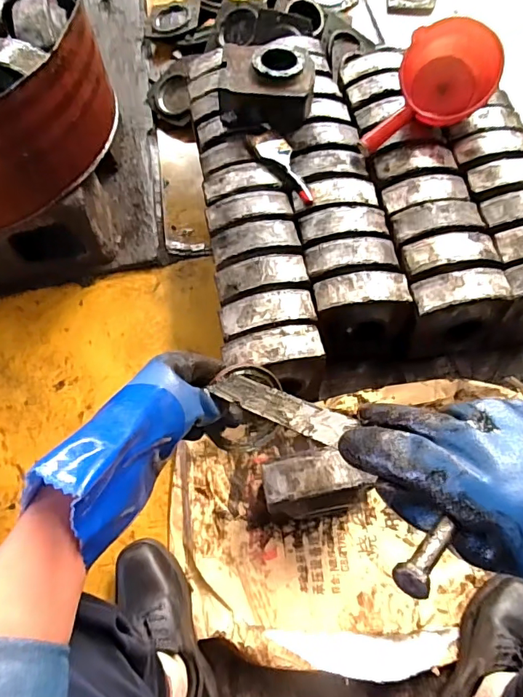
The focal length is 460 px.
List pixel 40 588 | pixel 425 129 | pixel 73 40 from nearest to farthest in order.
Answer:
pixel 40 588, pixel 73 40, pixel 425 129

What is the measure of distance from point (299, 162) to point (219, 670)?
2.734 ft

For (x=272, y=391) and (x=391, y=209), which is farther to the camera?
(x=391, y=209)

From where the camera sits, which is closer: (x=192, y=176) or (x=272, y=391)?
(x=272, y=391)

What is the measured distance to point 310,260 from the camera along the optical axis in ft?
2.545

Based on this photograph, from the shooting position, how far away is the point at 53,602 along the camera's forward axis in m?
0.285

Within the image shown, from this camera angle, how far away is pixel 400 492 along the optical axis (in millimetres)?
284

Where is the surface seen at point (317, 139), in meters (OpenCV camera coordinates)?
(0.105, -0.394, 0.874)

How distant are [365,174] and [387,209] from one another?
0.089 m

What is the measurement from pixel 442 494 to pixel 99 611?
0.902 ft

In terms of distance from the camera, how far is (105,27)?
1251 mm

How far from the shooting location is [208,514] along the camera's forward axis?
0.739 metres

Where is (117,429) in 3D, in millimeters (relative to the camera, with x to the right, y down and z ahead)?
(-98, 55, 315)

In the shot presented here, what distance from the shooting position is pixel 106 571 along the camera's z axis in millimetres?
735

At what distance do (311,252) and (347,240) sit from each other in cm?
6.4

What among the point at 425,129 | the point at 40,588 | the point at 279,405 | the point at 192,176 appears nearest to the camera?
the point at 40,588

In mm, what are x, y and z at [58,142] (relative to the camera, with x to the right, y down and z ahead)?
(-319, -324, 729)

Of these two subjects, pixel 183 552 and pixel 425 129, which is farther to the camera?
pixel 425 129

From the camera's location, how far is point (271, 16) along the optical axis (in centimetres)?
105.6

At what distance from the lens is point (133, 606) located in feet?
2.214

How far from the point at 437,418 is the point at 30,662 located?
275mm

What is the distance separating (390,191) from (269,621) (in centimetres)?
72.5

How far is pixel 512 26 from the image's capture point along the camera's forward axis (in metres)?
1.226
